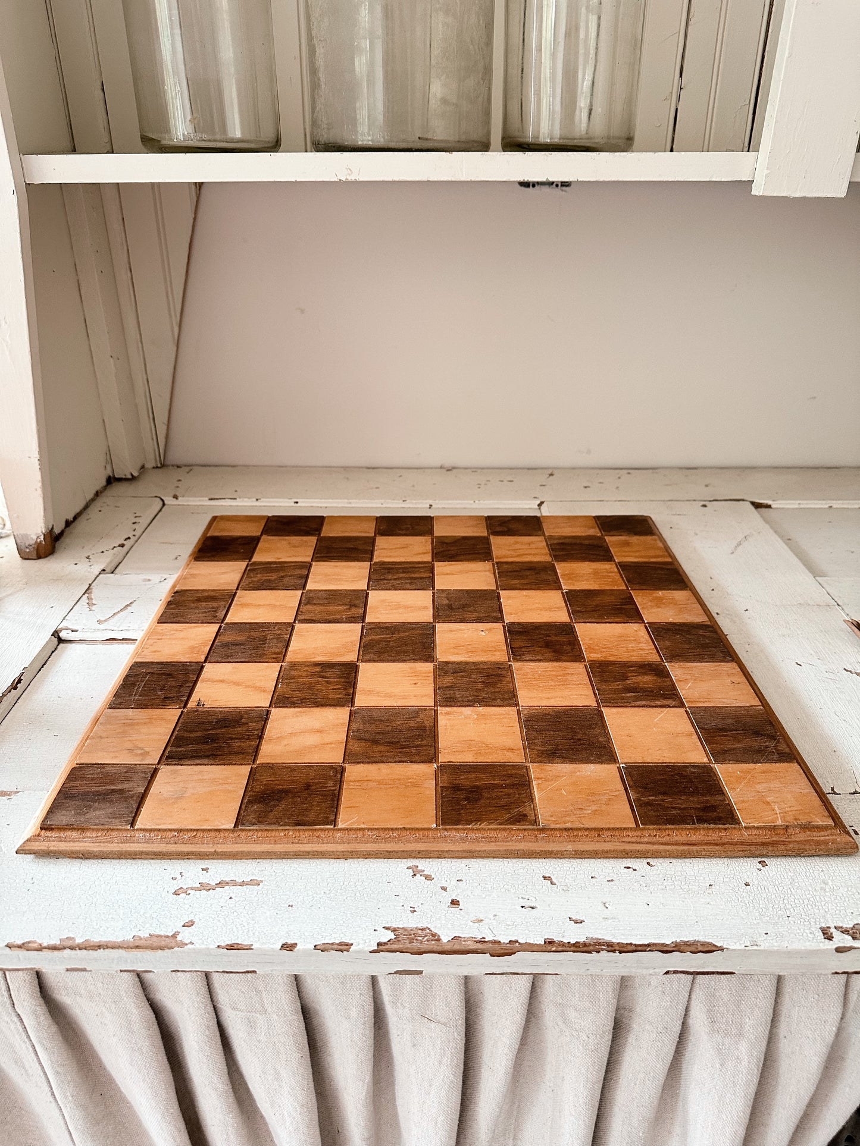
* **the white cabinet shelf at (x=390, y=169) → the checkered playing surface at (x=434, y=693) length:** 393 mm
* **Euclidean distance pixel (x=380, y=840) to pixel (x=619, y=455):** 671 mm
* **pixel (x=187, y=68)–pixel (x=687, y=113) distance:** 439 mm
